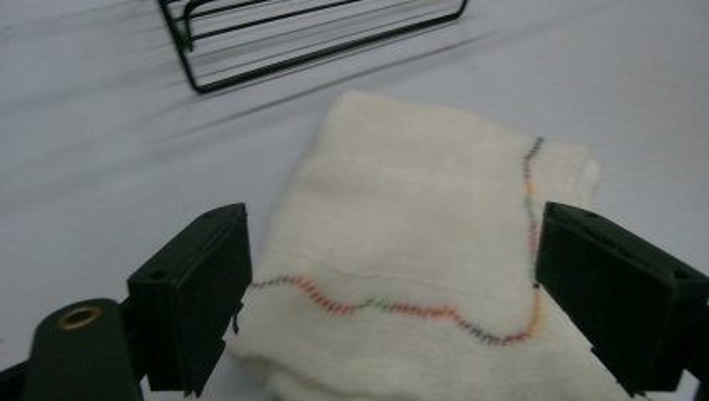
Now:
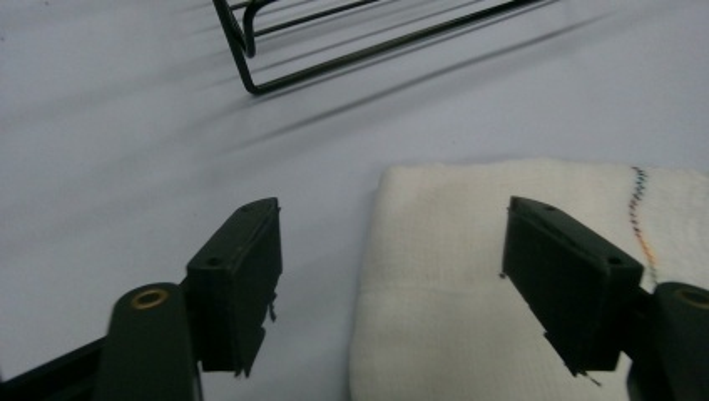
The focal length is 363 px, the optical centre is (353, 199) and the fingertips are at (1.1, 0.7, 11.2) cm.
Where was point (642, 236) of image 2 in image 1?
[531, 181]
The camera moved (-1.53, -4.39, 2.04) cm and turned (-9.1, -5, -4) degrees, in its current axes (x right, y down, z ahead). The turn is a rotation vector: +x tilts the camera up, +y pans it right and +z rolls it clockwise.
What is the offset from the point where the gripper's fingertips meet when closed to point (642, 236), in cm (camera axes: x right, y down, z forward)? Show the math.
Same point in image 1: (531, 181)
Lens distortion: small
Corrected for the turn = (531, 181) rotated by (9.1, 5, 4) degrees = (579, 135)
Shift in y = 135 - 236 = -101 px
Pixels from centre = 135 - 199 = -64 px
Depth = (focal length * move down - pixels from centre * move ahead) / shift = (363 * (-4.39) - (-64) * 2.04) / (-101) = (-1593.57 - (-130.56)) / (-101) = -1463.01 / (-101) = 14.5 cm
Right of the camera ≈ 11.7 cm
Down from the camera ≈ 1.5 cm
From the fingertips = (right, down, depth) - fingertips = (11.7, 1.5, 14.5) - (1.1, 0.7, 11.2) = (10.6, 0.8, 3.3) cm
Between the fingers? no
